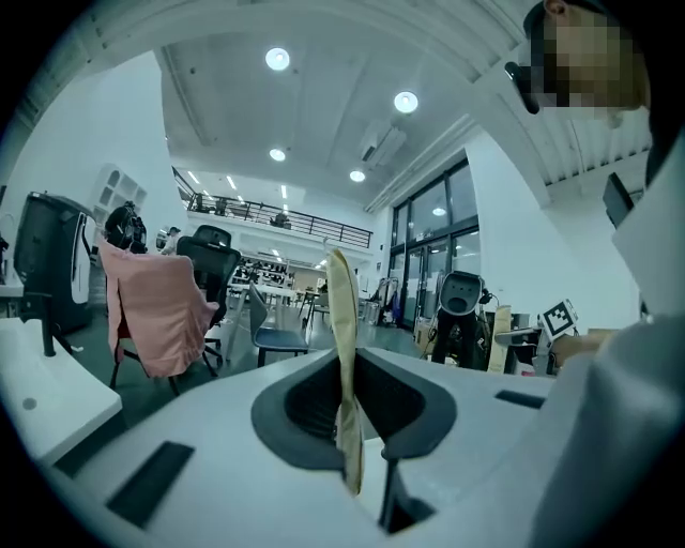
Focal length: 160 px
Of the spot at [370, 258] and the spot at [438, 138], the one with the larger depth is the spot at [370, 258].
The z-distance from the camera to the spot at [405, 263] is 473 cm.
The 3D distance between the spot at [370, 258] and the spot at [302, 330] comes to 434 cm.
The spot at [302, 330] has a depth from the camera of 289 cm.
